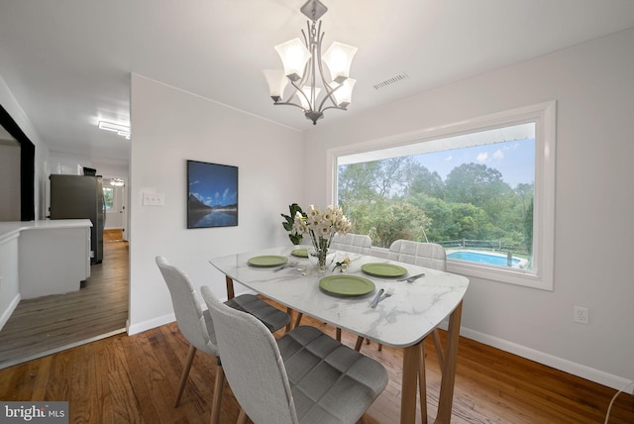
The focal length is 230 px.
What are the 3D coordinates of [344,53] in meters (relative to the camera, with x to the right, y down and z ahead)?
(0.16, -0.94, 1.38)

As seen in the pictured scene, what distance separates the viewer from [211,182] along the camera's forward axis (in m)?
2.69

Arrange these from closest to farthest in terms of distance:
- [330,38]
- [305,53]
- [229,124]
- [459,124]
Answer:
[305,53] < [330,38] < [459,124] < [229,124]

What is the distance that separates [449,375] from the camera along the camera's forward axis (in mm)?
1214

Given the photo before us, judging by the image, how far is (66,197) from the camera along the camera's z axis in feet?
14.3

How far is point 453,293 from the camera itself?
118cm

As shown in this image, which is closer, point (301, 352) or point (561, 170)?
point (301, 352)

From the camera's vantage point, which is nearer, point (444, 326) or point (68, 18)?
point (68, 18)

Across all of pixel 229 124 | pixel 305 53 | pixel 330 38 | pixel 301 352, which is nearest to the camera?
pixel 301 352

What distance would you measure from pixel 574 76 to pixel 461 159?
934mm

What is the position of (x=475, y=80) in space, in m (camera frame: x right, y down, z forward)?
(1.45, -1.21, 2.14)

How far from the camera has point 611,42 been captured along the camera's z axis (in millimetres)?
1603

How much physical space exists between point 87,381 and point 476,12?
11.5 ft

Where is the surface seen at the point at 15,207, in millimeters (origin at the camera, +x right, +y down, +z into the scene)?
(-4446, -66, 3438)

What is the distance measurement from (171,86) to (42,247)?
2.70 m

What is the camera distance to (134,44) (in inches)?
69.2

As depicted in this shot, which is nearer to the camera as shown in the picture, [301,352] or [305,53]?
[301,352]

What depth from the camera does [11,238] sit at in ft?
7.93

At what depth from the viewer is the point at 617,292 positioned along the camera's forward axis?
1.59 meters

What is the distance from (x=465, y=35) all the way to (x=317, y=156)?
7.35 feet

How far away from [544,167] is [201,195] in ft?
10.5

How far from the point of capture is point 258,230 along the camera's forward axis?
127 inches

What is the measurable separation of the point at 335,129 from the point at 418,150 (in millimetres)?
1193
